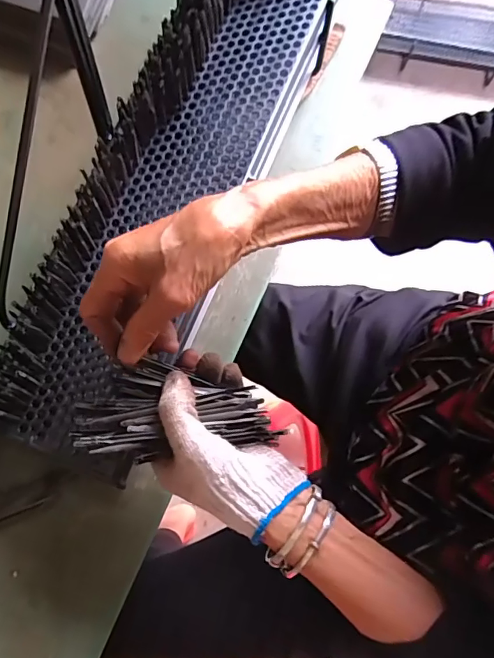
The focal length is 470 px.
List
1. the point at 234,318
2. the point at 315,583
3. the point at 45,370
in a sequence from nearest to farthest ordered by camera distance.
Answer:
the point at 315,583 < the point at 45,370 < the point at 234,318

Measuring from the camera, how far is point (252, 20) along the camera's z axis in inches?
20.30

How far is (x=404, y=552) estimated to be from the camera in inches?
14.87

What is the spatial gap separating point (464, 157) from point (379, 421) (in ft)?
0.676

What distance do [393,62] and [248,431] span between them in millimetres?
1362

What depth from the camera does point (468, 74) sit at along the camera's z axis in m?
1.423

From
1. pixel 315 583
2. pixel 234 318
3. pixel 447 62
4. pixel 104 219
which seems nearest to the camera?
pixel 315 583

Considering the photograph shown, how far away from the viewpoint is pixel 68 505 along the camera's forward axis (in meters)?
0.417

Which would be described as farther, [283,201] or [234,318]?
[234,318]

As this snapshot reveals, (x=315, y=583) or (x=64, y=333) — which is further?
(x=64, y=333)

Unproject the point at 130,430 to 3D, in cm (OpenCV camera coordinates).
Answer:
(-8.4, 7.4, 31.7)

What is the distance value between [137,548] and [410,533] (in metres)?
0.241

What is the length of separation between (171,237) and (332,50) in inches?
17.38

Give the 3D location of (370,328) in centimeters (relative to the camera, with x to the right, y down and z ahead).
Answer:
(12.7, 0.6, 53.2)

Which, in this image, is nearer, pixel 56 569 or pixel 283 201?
pixel 283 201

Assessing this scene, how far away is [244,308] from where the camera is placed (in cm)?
51.1

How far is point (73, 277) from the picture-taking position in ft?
1.361

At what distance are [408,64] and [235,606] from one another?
4.647ft

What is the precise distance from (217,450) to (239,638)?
30.5cm

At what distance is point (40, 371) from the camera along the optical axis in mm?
382

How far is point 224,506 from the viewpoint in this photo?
294mm

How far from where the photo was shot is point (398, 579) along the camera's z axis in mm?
307

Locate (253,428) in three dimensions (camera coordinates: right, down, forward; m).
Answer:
(0.004, 0.076, 0.342)
